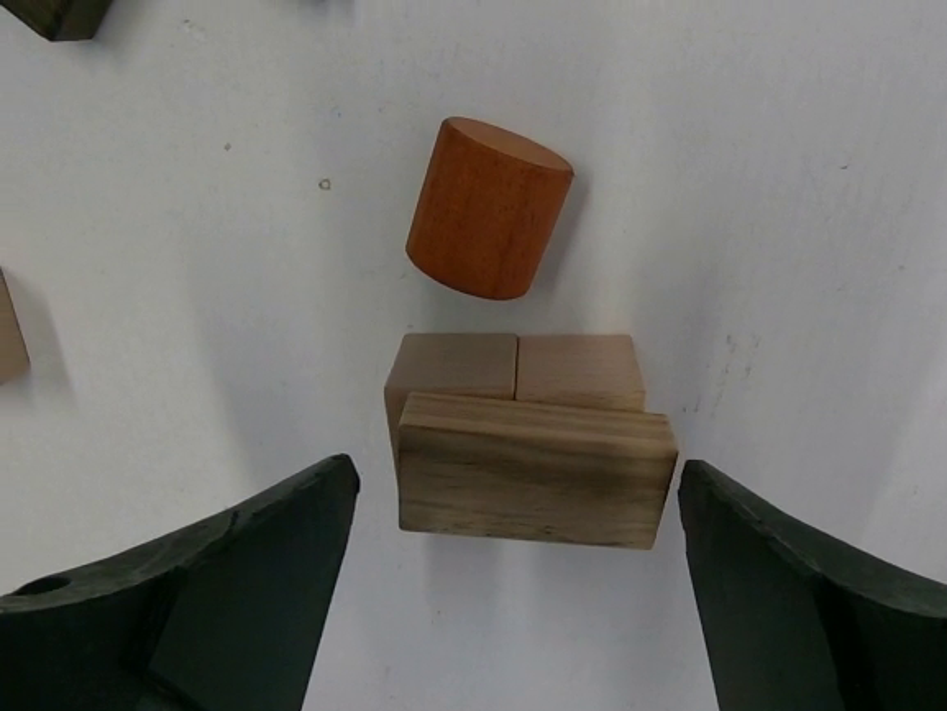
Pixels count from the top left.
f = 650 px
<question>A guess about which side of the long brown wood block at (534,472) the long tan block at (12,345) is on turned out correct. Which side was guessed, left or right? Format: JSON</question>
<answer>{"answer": "left"}</answer>
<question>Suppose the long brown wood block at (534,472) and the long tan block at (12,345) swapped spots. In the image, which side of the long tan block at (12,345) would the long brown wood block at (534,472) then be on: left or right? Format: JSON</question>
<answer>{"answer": "left"}</answer>
